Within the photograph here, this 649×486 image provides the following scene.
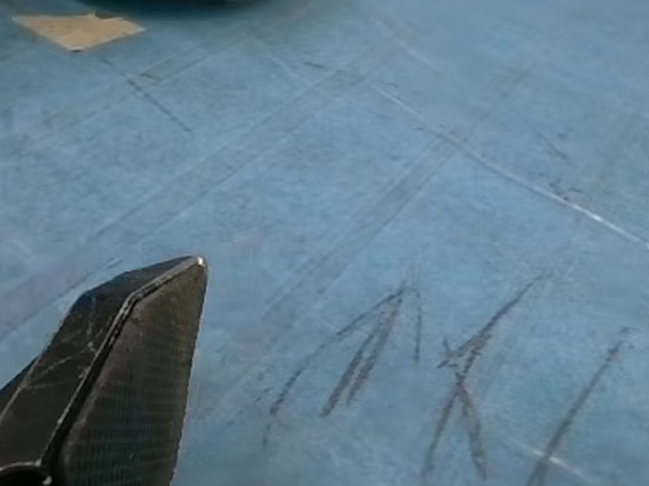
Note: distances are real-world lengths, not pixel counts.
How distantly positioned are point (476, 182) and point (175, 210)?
7.8cm

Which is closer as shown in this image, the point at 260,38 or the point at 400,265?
the point at 400,265

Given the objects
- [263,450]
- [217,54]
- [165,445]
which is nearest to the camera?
[165,445]

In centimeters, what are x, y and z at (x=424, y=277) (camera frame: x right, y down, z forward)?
(2.2, 0.8, 15.2)

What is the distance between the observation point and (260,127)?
0.602 feet

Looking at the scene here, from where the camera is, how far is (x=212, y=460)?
0.115m

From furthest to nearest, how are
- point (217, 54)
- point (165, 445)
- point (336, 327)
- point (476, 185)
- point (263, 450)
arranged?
point (217, 54) > point (476, 185) > point (336, 327) > point (263, 450) > point (165, 445)

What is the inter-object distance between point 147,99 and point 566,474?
0.136 m

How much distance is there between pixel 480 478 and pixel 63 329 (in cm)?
7.7

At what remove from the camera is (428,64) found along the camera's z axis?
22.1 cm

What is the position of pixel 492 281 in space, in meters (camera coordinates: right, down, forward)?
(0.038, 0.009, 0.154)

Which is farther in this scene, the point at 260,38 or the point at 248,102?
the point at 260,38

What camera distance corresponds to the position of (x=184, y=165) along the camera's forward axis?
0.167m

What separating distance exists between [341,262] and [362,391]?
33mm

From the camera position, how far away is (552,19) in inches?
10.34

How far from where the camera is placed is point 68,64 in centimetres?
19.0

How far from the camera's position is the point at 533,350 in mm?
141

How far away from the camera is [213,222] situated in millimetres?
155

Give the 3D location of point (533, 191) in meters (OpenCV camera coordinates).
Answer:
(0.056, -0.014, 0.181)

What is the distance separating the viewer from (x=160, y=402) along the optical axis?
3.30 inches

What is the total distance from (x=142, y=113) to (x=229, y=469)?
0.335 feet

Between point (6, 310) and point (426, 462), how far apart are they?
8.2 centimetres

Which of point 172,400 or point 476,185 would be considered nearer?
point 172,400
